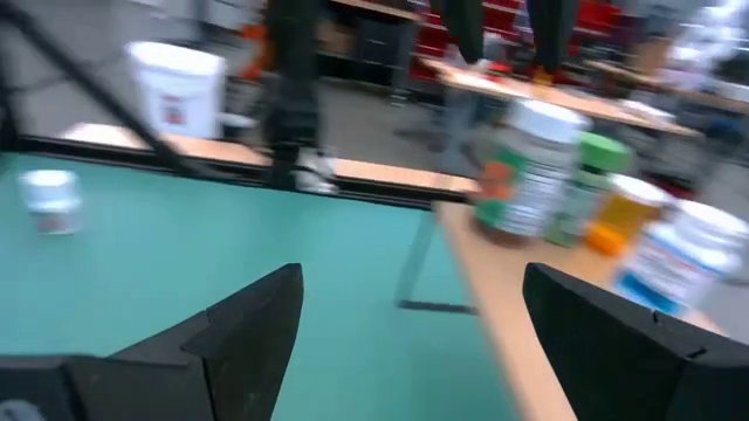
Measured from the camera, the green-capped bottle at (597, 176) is 30.8 cm away.
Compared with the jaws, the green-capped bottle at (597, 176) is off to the right.
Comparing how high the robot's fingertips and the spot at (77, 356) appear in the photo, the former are higher.
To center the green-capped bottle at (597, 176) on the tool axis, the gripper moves 17.1 cm to the right and 2.5 cm down.
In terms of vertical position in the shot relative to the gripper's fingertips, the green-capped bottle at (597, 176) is further up.
